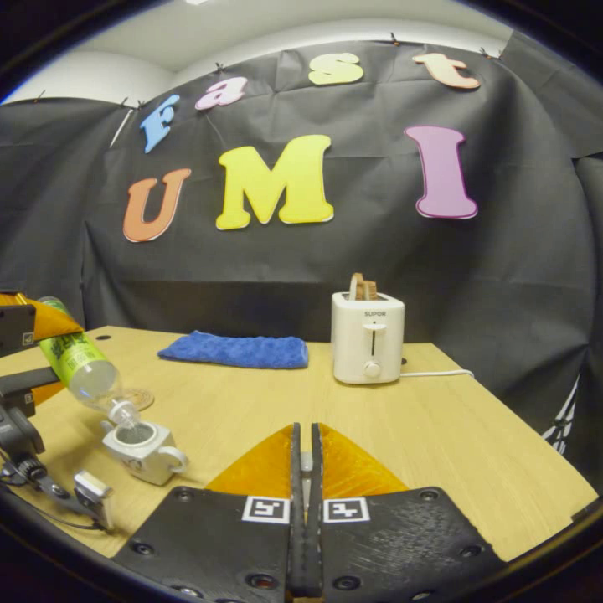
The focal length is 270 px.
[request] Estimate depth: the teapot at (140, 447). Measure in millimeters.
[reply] 163 millimeters
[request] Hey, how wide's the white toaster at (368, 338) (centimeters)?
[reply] 12.3 centimeters
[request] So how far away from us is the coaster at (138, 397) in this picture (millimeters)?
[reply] 347 millimeters
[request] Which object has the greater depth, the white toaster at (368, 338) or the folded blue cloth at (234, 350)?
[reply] The folded blue cloth
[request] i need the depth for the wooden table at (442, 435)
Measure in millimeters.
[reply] 272 millimeters
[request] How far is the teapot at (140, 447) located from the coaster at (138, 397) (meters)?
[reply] 0.230 meters
